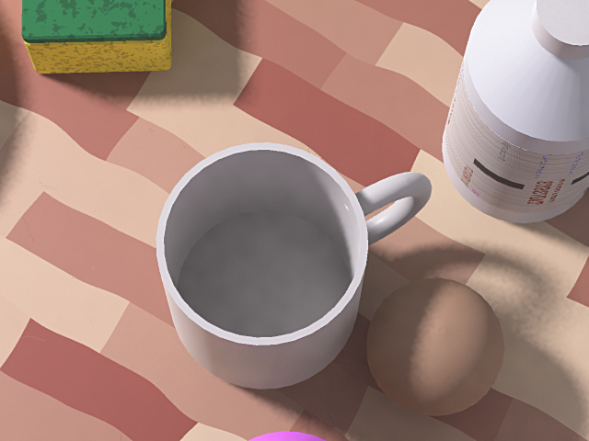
How far off is the point at 383,210 from whoever took this picture? Report lengths in centimetres.

Depth: 70.9 cm.

Camera-to-mug at 272,259 range? Report lengths in centimetres.

It's about 69.8 cm away.

Camera-to-ball at 434,346 range? Report lengths in centimetres.

Around 63.3 cm.

If I'm looking through this camera, how far away is the point at 437,304? Report lengths in centimetres.

Somewhere near 64.0 cm.

Is the point at 225,186 out past 100 cm from the camera?

no

